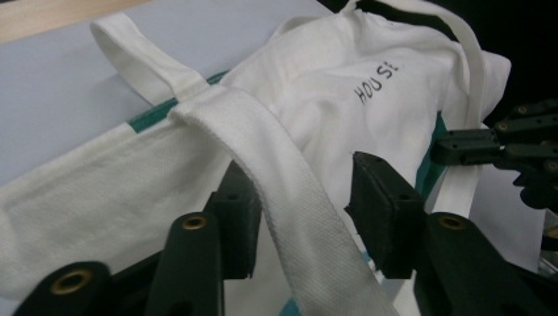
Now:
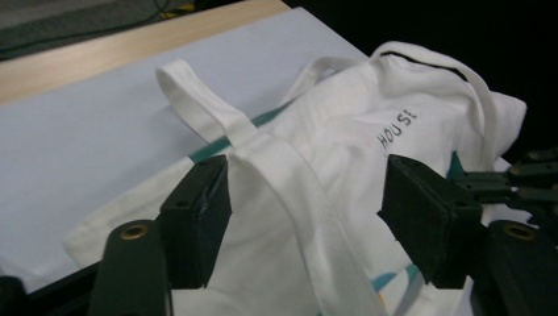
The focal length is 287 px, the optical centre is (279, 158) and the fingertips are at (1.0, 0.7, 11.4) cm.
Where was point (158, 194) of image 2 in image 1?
[83, 165]
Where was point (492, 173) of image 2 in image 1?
[479, 130]
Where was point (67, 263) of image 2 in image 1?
out of view
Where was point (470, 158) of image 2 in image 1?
[455, 117]
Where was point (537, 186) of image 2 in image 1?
[526, 141]
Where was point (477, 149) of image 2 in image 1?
[462, 108]
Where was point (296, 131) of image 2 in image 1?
[259, 87]
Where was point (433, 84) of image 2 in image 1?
[415, 40]
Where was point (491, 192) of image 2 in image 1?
[478, 151]
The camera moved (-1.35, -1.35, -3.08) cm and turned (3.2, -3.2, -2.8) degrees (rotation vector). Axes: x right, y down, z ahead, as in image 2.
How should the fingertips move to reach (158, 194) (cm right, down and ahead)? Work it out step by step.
Same point in image 1: (83, 165)
Lens distortion: small
Corrected for the turn = (83, 165) rotated by (-3.2, 3.2, 2.8) degrees = (105, 172)
Parallax in x = 105 − 158 = -53 px
Pixels from centre = 105 − 279 = -174 px
Depth = (focal length × move right − pixels from centre × move ahead) / parallax = (287 × (-1.35) − (-174) × (-3.08)) / (-53) = (-387.45 − 535.92) / (-53) = -923.37 / (-53) = 17.4 cm
Right of the camera = (x − centre x) × depth / focal length = (158 − 279) × 17.4 / 287 = -7.3 cm
Down from the camera = (y − centre y) × depth / focal length = (194 − 158) × 17.4 / 287 = 2.2 cm
From the fingertips = (right, down, depth) − fingertips = (-7.3, 2.2, 17.4) − (1.0, 0.7, 11.4) = (-8.3, 1.5, 6.0) cm
Is that point where the fingertips would close? no
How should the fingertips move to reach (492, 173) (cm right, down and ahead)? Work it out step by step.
Same point in image 1: (479, 130)
Lens distortion: small
Corrected for the turn = (479, 130) rotated by (-3.2, 3.2, 2.8) degrees = (504, 156)
Parallax in y = 156 − 173 = -17 px
Pixels from centre = 156 − 158 = -2 px
Depth = (focal length × move down − pixels from centre × move ahead) / parallax = (287 × (-1.35) − (-2) × (-3.08)) / (-17) = (-387.45 − 6.16) / (-17) = -393.61 / (-17) = 23.2 cm
Right of the camera ≈ 17.5 cm
Down from the camera ≈ 1.2 cm
From the fingertips = (right, down, depth) − fingertips = (17.5, 1.2, 23.2) − (1.0, 0.7, 11.4) = (16.5, 0.5, 11.8) cm
Is that point where the fingertips would close? no
